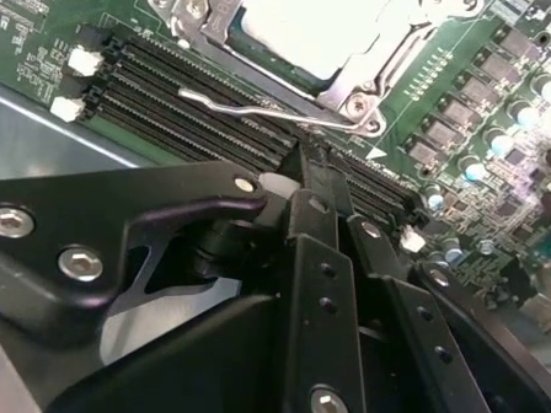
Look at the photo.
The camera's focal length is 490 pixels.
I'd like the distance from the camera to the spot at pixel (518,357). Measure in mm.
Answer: 99mm.
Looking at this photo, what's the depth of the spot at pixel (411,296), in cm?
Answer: Its depth is about 9.7cm.
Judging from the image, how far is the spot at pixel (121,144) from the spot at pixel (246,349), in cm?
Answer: Just about 14.9cm.
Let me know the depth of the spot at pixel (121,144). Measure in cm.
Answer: About 20.3cm.
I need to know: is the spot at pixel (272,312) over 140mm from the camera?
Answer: no
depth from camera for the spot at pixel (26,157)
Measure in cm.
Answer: Maybe 18.0cm.
